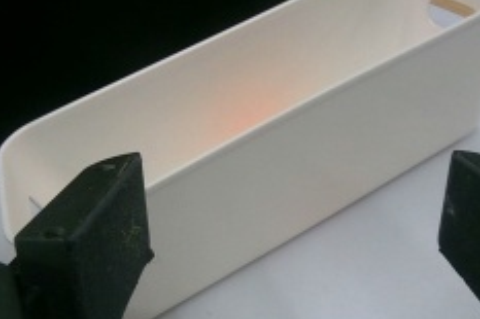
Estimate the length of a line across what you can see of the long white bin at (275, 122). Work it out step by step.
True size ~ 12.6 cm
Edges: (220, 34), (314, 222)
Size in the image = sqrt((314 - 220)**2 + (222 - 34)**2) = 210 px
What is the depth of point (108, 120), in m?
0.266
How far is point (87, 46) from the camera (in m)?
0.789
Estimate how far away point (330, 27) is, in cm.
30.0
